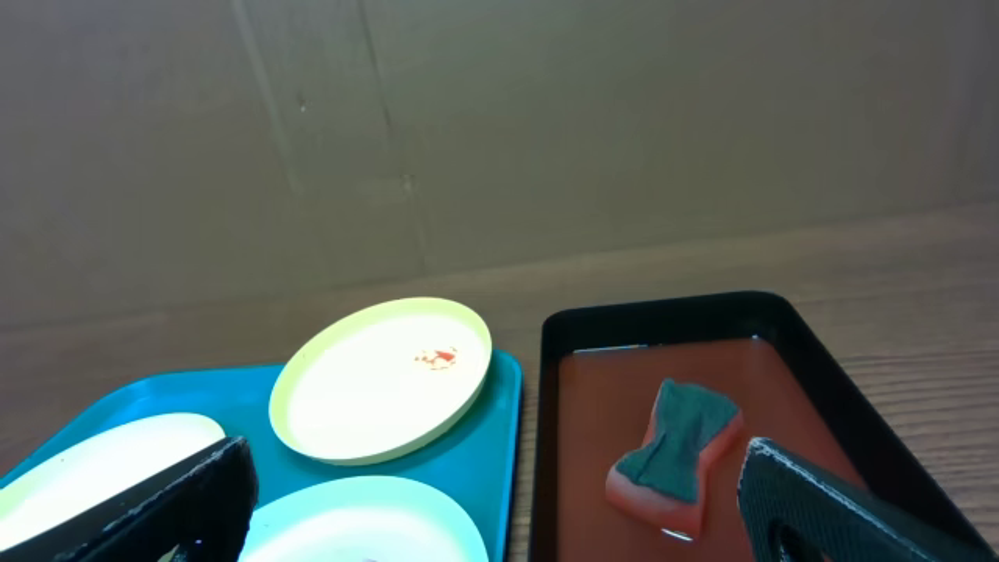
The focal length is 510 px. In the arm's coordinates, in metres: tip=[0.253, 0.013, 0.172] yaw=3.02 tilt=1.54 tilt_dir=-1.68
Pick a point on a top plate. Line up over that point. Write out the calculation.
Top plate: at (380, 383)
Spot straight below the gripper: below the picture
Gap right in the picture ≈ -0.135 m
Gap up in the picture ≈ 0.279 m
Picture right, in the arm's axes = (cos(yaw), sin(yaw)) = (cos(3.02), sin(3.02)) = (-0.993, 0.121)
Picture up, in the arm's axes = (-sin(yaw), cos(yaw)) = (-0.121, -0.993)
Move = gap right × picture right + gap up × picture up = -0.135 × (-0.993, 0.121) + 0.279 × (-0.121, -0.993) = (0.100, -0.293) m
New position = tip + move = (0.253, 0.013) + (0.100, -0.293) = (0.353, -0.280) m
Length of the move = √(0.100² + (-0.293)²) = 0.310 m
Already lined up (within 0.02 m)? 0.310 ≥ 0.02, so no
